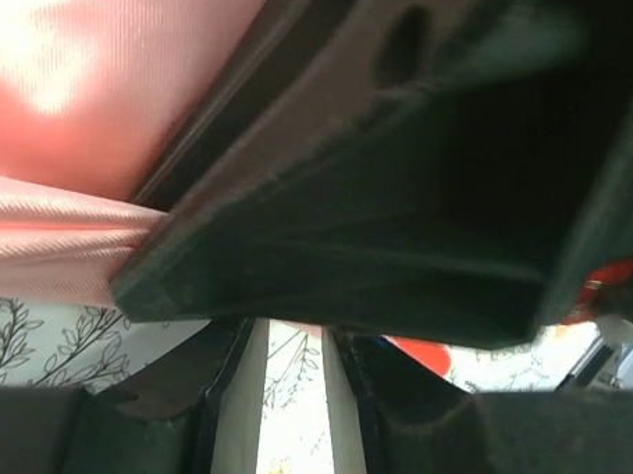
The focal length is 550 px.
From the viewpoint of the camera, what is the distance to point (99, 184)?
4.45 inches

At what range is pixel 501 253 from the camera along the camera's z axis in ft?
0.262

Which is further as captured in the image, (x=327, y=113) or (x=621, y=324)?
(x=621, y=324)

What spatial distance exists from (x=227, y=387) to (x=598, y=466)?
0.187 feet

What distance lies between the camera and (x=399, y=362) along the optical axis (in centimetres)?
9.1

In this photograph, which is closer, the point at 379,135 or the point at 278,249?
the point at 379,135

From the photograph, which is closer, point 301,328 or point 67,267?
point 67,267

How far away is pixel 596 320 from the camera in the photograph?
3.74 inches

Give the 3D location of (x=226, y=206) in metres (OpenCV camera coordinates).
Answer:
(-0.014, -0.005, 0.082)

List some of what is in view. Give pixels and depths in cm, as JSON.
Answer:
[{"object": "napkin", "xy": [3, 59], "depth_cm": 9.4}]

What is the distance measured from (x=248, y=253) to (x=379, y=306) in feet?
0.086

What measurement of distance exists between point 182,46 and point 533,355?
28.9cm

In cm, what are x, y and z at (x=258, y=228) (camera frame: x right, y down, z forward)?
(-0.9, -0.1, 8.7)

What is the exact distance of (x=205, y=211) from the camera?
0.281ft

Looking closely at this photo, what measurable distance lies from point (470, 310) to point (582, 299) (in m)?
0.018

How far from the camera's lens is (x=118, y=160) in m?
0.114

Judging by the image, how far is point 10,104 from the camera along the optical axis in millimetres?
97

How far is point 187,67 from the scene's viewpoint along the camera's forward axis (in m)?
0.118
